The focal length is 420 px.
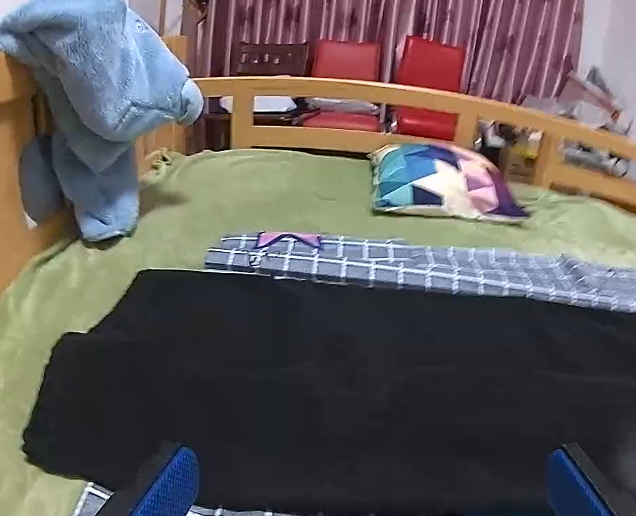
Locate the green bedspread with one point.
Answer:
[3,318]

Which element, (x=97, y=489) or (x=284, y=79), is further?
(x=284, y=79)

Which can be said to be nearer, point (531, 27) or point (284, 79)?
point (284, 79)

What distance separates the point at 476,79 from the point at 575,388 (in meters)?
2.371

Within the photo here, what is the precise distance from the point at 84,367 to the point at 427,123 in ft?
6.117

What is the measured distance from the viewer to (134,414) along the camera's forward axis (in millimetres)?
357

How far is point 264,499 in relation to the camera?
0.304 m

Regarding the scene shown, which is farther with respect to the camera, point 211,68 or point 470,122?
point 211,68

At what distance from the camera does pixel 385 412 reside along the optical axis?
0.380 meters

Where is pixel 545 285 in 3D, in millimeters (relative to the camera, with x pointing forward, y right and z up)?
(659, 393, -37)

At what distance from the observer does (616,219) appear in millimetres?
1081

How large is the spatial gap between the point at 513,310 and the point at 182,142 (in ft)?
3.578

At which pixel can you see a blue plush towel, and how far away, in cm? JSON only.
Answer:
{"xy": [99, 84], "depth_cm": 58.1}

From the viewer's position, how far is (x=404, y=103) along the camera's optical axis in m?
1.140

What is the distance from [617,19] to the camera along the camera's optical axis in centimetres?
190.5

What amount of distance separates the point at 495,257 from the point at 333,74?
1.797 meters

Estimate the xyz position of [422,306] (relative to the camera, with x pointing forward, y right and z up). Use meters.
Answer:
(0.571, 0.144, -0.066)

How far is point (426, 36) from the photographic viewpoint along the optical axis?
2.195 metres

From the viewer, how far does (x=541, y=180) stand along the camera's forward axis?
1.187 metres
